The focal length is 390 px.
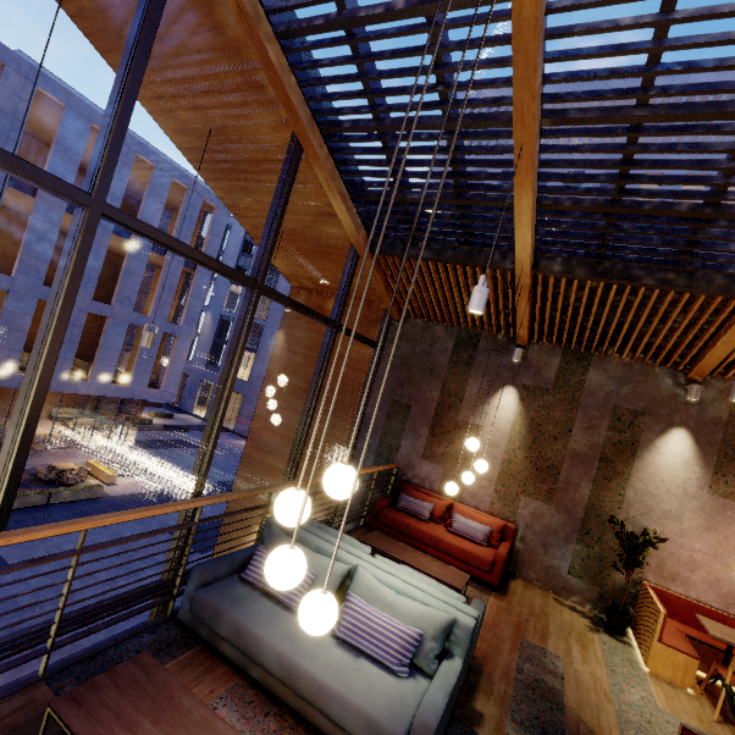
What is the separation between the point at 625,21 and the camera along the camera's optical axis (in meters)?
2.97

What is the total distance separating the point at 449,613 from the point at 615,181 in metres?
4.54

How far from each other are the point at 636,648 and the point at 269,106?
29.6 feet

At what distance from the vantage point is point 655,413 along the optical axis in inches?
249

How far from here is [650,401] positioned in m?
6.37

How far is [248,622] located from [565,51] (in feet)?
17.8

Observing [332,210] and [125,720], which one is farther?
[332,210]

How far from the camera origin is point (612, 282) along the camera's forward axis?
5141mm

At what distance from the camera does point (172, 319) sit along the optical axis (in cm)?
2510

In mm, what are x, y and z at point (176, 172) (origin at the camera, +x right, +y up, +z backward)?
(-10096, 10283, -21187)

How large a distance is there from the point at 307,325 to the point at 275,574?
820 cm

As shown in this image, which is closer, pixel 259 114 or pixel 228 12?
pixel 228 12

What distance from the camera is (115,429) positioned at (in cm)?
2804

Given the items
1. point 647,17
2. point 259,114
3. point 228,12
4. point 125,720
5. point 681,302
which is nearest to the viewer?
point 125,720

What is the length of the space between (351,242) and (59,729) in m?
6.78

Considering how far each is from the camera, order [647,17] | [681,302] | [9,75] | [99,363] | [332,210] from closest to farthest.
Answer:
[647,17] < [681,302] < [332,210] < [9,75] < [99,363]

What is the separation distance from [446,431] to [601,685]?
14.1ft

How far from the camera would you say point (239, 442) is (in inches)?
1345

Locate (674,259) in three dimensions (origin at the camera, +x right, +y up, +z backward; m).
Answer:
(3.87, 1.35, -4.86)

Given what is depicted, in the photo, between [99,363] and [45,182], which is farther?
[99,363]

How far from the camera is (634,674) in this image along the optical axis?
475 cm

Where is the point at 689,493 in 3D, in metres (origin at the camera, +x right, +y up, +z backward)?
(5.04, -1.98, -5.95)

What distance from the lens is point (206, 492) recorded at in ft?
69.7
